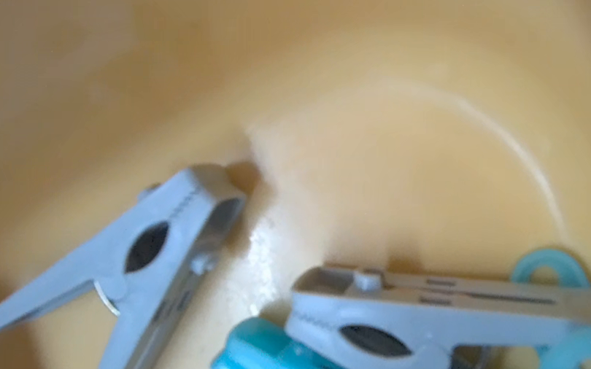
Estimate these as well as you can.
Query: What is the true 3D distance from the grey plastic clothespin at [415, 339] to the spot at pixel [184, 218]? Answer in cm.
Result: ~4.2 centimetres
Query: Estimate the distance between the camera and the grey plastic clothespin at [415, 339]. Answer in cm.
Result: ~6.9 centimetres
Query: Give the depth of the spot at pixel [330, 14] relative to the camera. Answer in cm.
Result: ~8.8 centimetres
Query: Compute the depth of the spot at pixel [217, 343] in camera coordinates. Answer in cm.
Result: ~9.8 centimetres
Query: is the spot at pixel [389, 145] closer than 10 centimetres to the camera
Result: Yep
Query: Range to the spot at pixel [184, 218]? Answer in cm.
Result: ~8.5 centimetres
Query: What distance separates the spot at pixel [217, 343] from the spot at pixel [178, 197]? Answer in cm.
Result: ~3.0 centimetres
